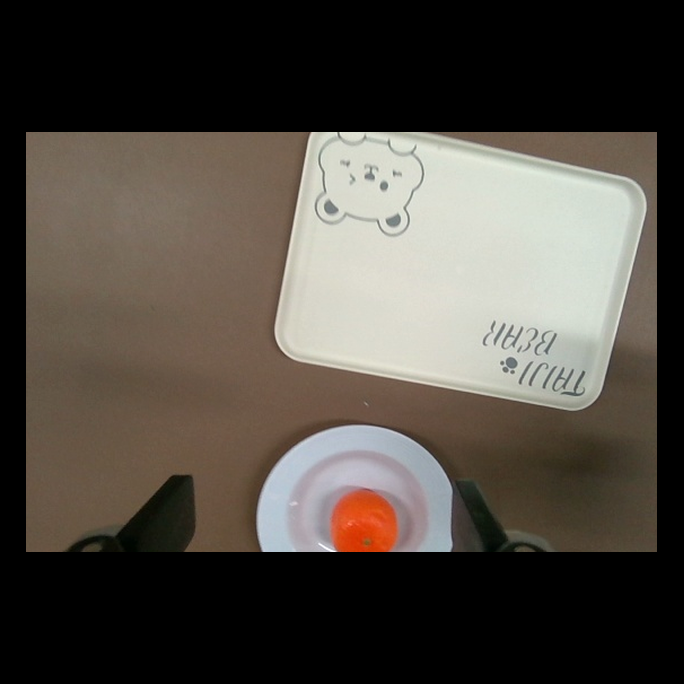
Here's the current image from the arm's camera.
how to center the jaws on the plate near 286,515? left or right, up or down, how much left 63 mm and down 164 mm
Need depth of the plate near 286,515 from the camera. roughly 488 mm
